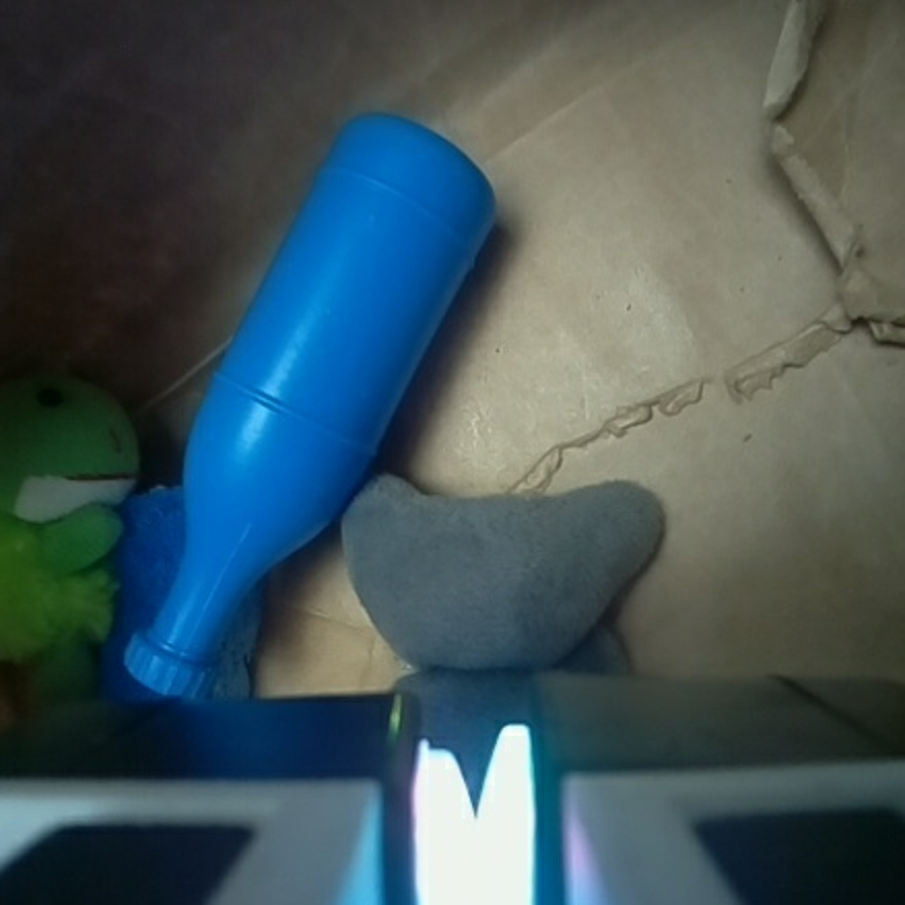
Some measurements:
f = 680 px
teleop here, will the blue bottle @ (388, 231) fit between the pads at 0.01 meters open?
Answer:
no
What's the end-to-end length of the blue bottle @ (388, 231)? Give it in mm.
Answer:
That's around 113 millimeters.
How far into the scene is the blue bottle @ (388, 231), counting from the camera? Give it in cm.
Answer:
The camera is 11.7 centimeters from the blue bottle @ (388, 231).
